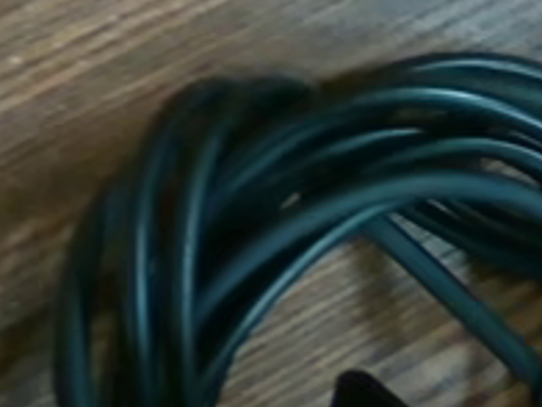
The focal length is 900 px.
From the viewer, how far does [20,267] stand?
0.378ft

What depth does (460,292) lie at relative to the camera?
135 mm

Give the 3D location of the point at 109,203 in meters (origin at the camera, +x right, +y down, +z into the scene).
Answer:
(-0.021, 0.000, 0.114)

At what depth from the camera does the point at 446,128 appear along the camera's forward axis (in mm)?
123

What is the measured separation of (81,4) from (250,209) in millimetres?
33

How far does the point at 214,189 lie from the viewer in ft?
0.353

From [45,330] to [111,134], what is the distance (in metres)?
0.028

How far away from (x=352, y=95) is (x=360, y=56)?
0.047 feet

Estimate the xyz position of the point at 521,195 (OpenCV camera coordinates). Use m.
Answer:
(0.032, -0.002, 0.125)

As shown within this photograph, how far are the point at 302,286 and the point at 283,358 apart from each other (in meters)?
0.011

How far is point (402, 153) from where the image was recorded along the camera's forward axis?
120 mm

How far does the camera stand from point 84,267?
0.369 ft

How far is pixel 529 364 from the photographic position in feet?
0.467

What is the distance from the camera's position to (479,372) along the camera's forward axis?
146 mm

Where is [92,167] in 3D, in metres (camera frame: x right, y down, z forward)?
(-0.023, -0.005, 0.116)

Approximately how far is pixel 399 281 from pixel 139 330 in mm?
47

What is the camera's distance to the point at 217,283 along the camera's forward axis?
0.109 m

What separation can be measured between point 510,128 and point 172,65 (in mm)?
45
